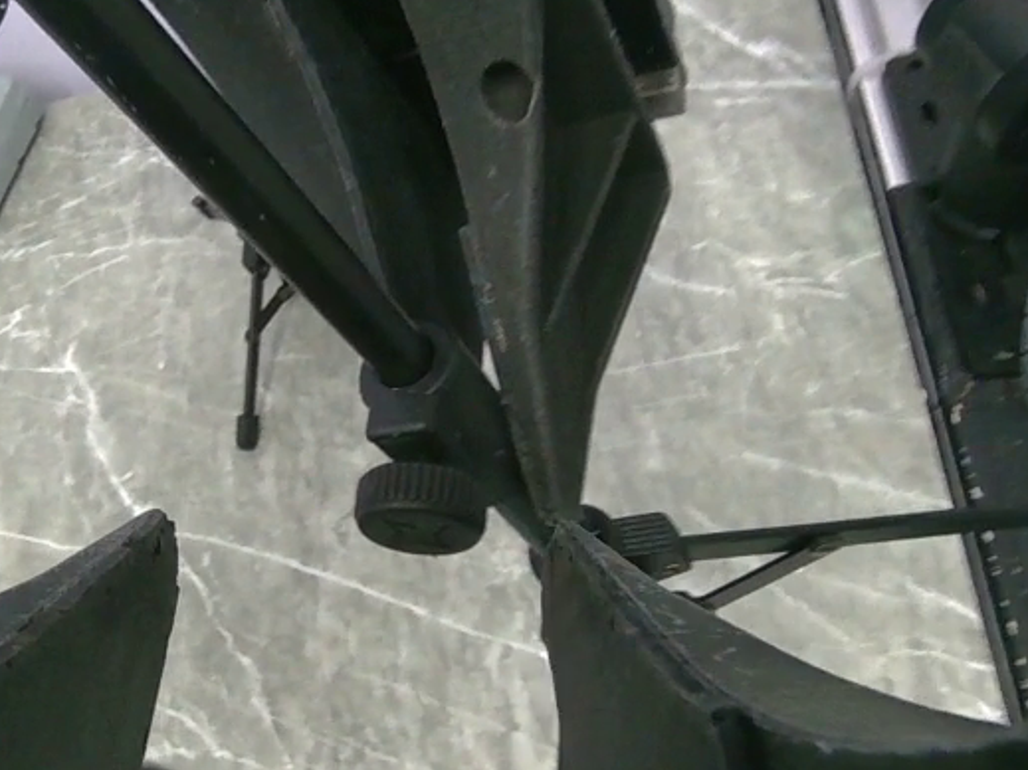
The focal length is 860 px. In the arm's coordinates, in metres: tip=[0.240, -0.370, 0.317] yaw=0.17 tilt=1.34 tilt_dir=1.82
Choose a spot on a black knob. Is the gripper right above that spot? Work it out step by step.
Black knob: pixel (418, 497)
Where the gripper would land: (362, 536)
Error right in the image ~ 0.012 m
Error up in the image ~ 0.004 m
Image right, in the arm's axes = (cos(yaw), sin(yaw)) = (cos(0.17), sin(0.17)) = (0.986, 0.169)
Image up, in the arm's axes = (-sin(yaw), cos(yaw)) = (-0.169, 0.986)
Move = error right * image right + error up * image up = 0.012 * (0.986, 0.169) + 0.004 * (-0.169, 0.986) = (0.011, 0.006) m
New position = tip + move = (0.240, -0.370) + (0.011, 0.006) = (0.251, -0.364) m
Length of the move = sqrt(0.011**2 + 0.006**2) = 0.013 m
Lined up (within 0.02 m)? 0.013 < 0.02, so yes
